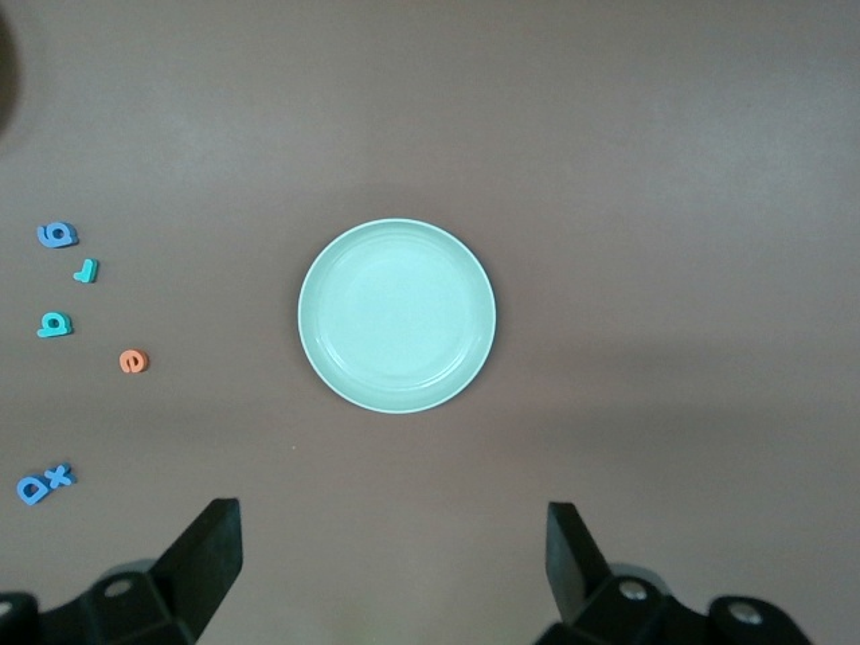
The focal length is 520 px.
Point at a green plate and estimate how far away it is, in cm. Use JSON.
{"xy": [395, 301], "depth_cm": 54.1}
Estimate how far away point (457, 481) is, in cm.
58.2
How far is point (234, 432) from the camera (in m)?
0.57
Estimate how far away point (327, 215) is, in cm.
52.9
